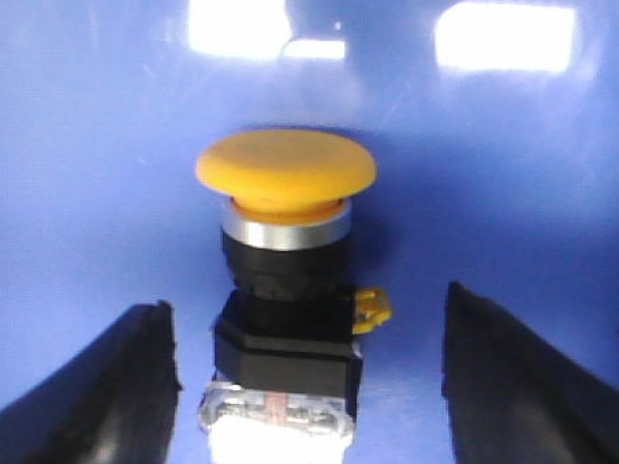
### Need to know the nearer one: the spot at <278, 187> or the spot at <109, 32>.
Going with the spot at <278, 187>.

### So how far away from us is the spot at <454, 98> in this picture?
151mm from the camera.

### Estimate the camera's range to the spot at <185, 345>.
Roughly 180mm.

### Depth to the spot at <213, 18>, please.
Looks like 152mm.

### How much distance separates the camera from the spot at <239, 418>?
Approximately 147mm.

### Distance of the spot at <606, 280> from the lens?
155mm.

